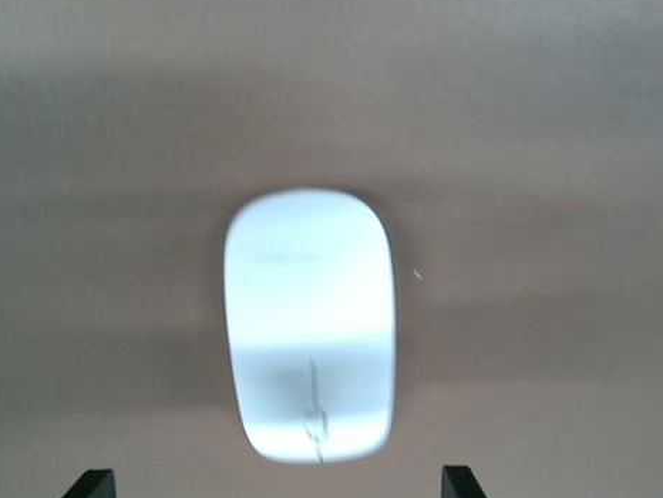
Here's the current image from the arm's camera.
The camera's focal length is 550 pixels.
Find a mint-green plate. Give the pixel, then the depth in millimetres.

Not in the image.

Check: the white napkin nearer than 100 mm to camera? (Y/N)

No white napkin visible.

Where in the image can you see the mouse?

(309, 327)

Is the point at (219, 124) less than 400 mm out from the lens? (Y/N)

Y.

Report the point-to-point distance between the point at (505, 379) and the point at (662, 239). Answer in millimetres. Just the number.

80

